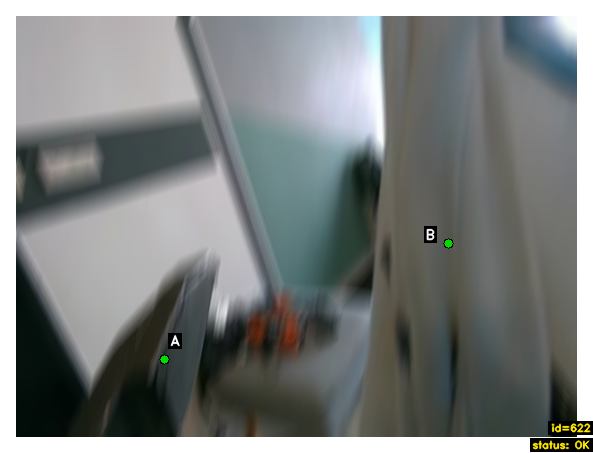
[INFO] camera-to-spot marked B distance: 0.07 m
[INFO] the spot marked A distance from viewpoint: 0.07 m
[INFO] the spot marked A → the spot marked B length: 0.06 m
